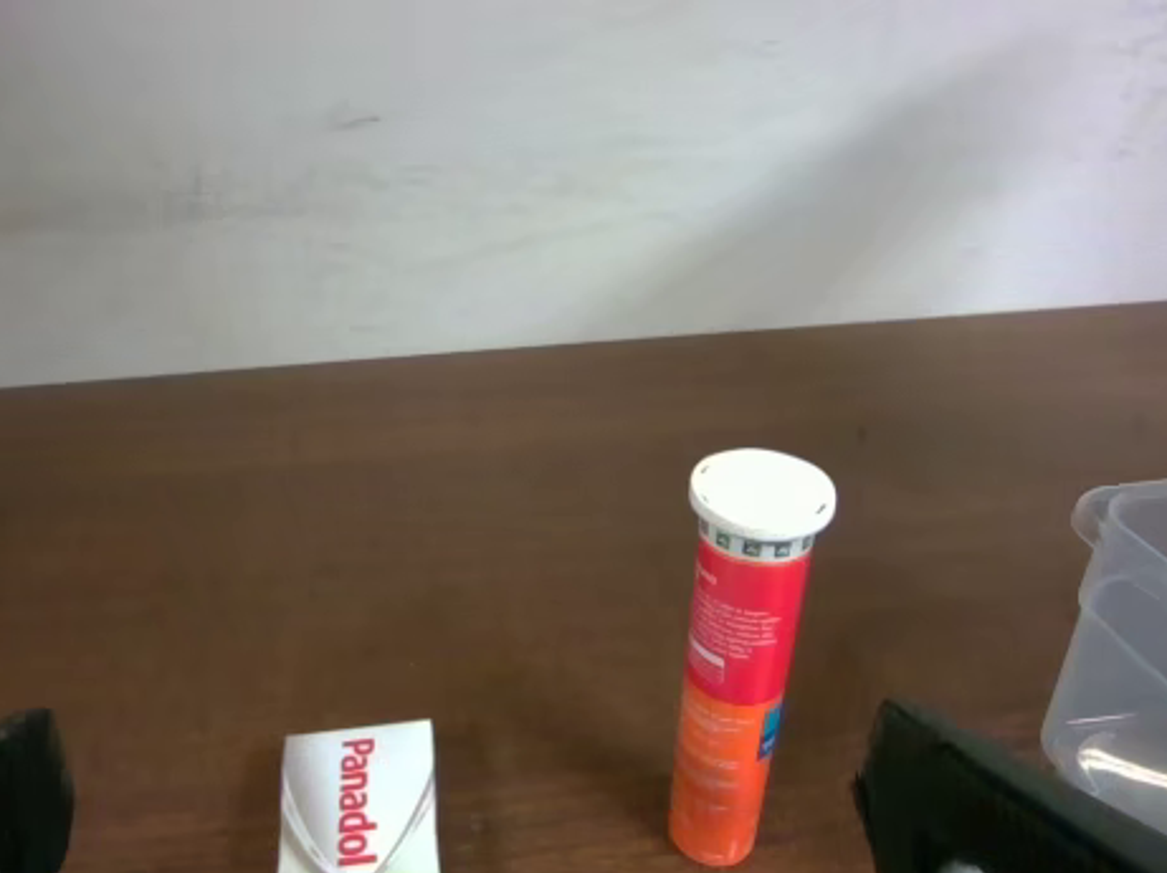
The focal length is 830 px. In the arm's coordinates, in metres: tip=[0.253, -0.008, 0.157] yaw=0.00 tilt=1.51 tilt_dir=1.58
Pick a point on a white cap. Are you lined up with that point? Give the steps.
White cap: at (760, 492)
Spot straight below the gripper: below the picture
Gap right in the picture ≈ 0.069 m
Gap up in the picture ≈ 0.105 m
Picture right, in the arm's axes = (cos(yaw), sin(yaw)) = (cos(0.00), sin(0.00)) = (1.000, 0.000)
Picture up, in the arm's axes = (-sin(yaw), cos(yaw)) = (0.000, 1.000)
Move = gap right · picture right + gap up · picture up = 0.069 · (1.000, 0.000) + 0.105 · (0.000, 1.000) = (0.069, 0.105) m
Target = tip + move = (0.253, -0.008) + (0.069, 0.105) = (0.322, 0.097) m
Length of the move = √(0.069² + 0.105²) = 0.126 m
Lined up (within 0.02 m)? 0.126 ≥ 0.02, so no
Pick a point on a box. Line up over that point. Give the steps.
Box: at (355, 773)
Spot straight below the gripper: below the picture
Gap right in the picture ≈ -0.044 m
Gap up in the picture ≈ 0.112 m
Picture right, in the arm's axes = (cos(yaw), sin(yaw)) = (cos(0.00), sin(0.00)) = (1.000, 0.000)
Picture up, in the arm's axes = (-sin(yaw), cos(yaw)) = (0.000, 1.000)
Move = gap right · picture right + gap up · picture up = -0.044 · (1.000, 0.000) + 0.112 · (0.000, 1.000) = (-0.044, 0.112) m
Target = tip + move = (0.253, -0.008) + (-0.044, 0.112) = (0.209, 0.104) m
Length of the move = √((-0.044)² + 0.112²) = 0.120 m
Lined up before the move (within 0.02 m)? 0.120 ≥ 0.02, so no
